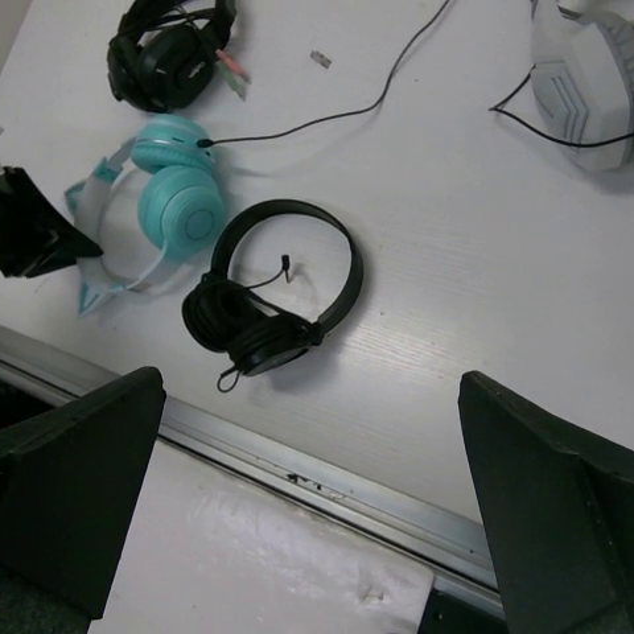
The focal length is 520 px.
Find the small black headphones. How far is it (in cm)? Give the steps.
Position in the image: (225, 320)
Opposite edges: (192, 337), (349, 233)
Size in pixels = √((349 - 192)² + (337 - 233)²) = 188 px
Real size ≈ 17.1 cm
Distance from the camera = focal length × real size / size in pixels = 520 × 17.1 / 188 = 47.3 cm
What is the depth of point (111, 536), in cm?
11.5
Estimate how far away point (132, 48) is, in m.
0.571
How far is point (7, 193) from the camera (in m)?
0.490
